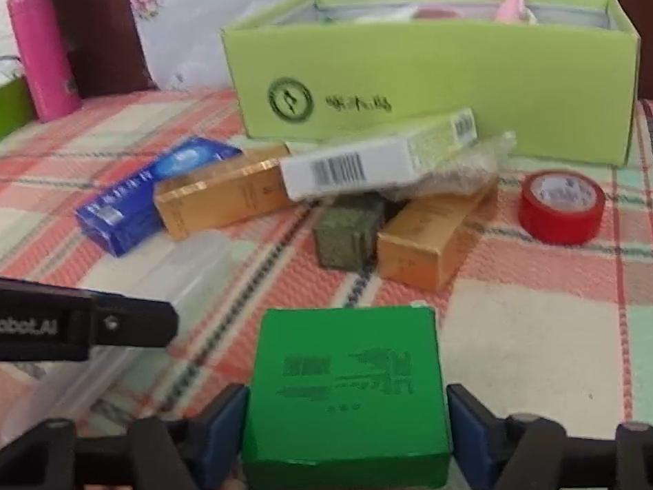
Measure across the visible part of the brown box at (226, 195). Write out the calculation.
Physical size ≈ 3.6 cm
Opposite edges: (217, 163), (235, 222)
Apparent size = √((235 - 217)² + (222 - 163)²) = 62 px
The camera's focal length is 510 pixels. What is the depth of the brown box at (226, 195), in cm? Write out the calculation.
Distance = focal length × physical size / apparent size = 510 × 3.6 / 62 = 29.6 cm
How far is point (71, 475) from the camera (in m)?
0.068
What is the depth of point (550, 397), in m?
0.176
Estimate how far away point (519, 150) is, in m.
0.310
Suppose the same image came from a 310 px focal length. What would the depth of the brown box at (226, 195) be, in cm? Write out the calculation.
Distance = focal length × physical size / apparent size = 310 × 3.6 / 62 = 18.0 cm
